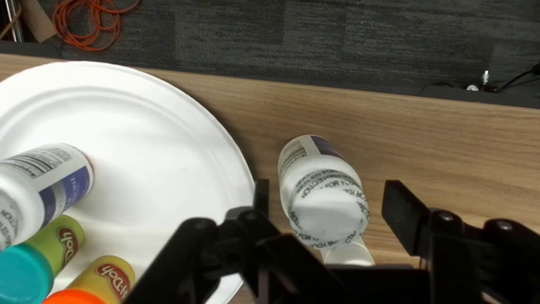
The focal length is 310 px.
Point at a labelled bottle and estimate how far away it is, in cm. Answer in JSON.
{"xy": [51, 182], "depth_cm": 18.5}
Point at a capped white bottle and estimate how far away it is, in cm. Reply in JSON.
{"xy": [325, 202], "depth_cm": 15.1}
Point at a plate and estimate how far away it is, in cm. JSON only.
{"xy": [164, 152], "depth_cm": 22.5}
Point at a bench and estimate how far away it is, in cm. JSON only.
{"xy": [443, 139], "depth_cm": 22.9}
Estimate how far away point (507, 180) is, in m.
0.239
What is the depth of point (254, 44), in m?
1.223
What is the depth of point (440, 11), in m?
1.198
